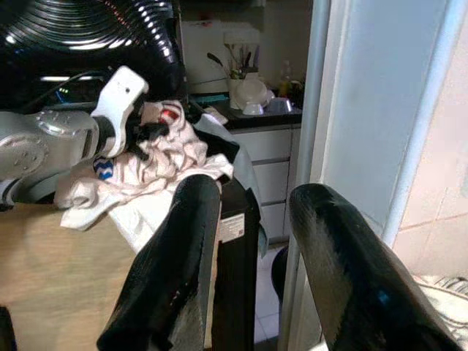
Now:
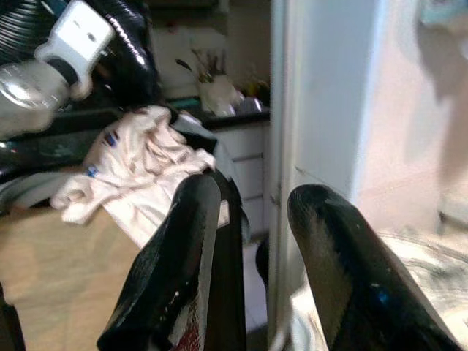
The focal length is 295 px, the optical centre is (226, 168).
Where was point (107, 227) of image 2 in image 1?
[110, 236]
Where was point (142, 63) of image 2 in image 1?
[168, 55]
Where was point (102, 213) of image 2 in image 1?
[105, 221]
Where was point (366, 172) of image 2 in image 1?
[413, 203]
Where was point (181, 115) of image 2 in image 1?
[204, 115]
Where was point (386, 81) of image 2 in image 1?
[452, 94]
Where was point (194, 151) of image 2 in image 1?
[213, 156]
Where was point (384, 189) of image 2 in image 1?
[432, 224]
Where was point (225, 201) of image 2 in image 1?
[241, 214]
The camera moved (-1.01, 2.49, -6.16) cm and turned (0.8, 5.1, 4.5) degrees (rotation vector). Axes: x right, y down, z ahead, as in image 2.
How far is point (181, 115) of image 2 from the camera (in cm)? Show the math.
Same point in image 1: (204, 115)
Lens distortion: small
With the camera's turn undone = (204, 115) rotated by (-0.8, -5.1, -4.5) degrees = (173, 122)
Parallax in x = 173 - 181 = -8 px, too small to triangulate
Depth by eye: about 78.9 cm
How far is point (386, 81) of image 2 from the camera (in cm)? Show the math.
Same point in image 1: (452, 94)
Lens distortion: too large to triangulate
Depth by eye: about 38.0 cm
